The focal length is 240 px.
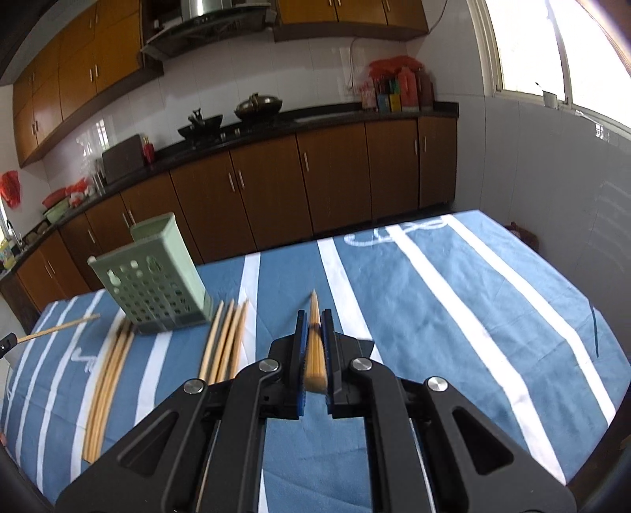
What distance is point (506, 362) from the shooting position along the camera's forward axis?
0.579 feet

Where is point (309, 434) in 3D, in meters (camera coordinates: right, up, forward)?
(-0.005, -0.152, 0.168)

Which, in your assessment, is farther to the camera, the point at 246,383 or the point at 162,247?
the point at 162,247

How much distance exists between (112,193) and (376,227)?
1.762 m

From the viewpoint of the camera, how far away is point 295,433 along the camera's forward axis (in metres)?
0.170

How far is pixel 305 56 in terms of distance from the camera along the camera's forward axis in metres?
1.357

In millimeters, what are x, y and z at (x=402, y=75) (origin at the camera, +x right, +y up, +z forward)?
(594, 1243, 1252)

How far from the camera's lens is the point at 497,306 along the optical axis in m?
0.240

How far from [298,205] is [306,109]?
2.641 feet

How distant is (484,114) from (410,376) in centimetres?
161.2

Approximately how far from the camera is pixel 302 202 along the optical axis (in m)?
1.419

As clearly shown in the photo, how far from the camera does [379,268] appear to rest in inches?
13.44

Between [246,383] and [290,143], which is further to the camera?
[290,143]

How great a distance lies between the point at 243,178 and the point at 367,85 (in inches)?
47.36

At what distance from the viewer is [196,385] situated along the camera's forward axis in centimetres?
6.5

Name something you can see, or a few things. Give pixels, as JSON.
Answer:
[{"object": "black countertop", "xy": [300, 118]}]

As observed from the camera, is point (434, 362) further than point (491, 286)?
No

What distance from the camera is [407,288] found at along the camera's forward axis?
30.0 centimetres
